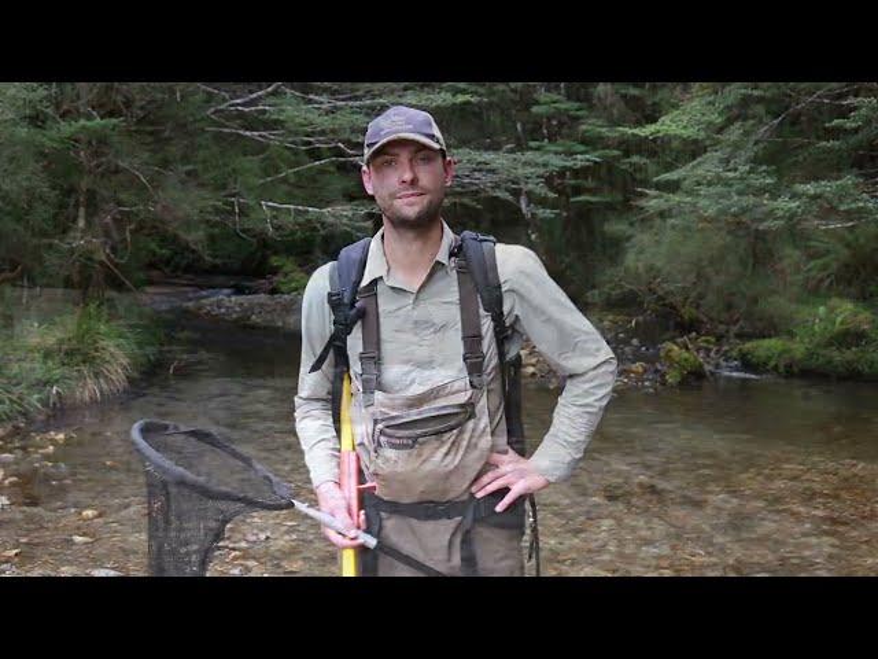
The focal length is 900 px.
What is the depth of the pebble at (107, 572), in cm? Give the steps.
Endpoints: (87, 573), (122, 572)
Physical size ≈ 21.4 cm
Apparent size = √((122 − 87)² + (573 − 572)²) = 35 px
Depth = focal length × physical size / apparent size = 900 × 21.4 / 35 = 550.3 cm
